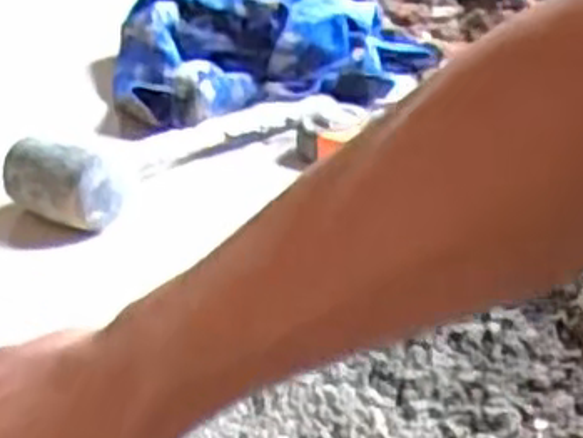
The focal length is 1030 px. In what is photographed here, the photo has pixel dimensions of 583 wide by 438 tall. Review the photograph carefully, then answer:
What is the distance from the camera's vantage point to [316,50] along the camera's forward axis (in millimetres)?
893

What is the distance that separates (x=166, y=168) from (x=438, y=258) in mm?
529

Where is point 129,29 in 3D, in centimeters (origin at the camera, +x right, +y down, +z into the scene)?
(-15.5, -18.1, 97.0)

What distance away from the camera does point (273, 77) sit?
0.892m

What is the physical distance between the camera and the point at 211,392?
0.321 metres

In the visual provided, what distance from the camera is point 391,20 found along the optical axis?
1.199 meters

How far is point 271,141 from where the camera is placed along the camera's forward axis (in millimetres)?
861

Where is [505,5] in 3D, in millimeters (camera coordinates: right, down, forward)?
(264, -262, 1237)

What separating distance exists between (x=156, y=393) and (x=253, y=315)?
1.62 inches

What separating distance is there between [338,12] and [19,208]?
34.9cm

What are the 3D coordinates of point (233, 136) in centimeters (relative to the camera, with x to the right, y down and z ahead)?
(-4.8, -6.8, 83.6)

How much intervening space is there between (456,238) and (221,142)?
0.552m

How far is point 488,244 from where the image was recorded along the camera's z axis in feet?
0.969

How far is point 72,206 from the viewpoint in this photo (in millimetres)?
712

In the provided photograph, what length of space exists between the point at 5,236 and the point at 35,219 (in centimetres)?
2.7

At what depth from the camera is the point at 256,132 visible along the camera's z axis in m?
0.856

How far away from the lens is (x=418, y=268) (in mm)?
299
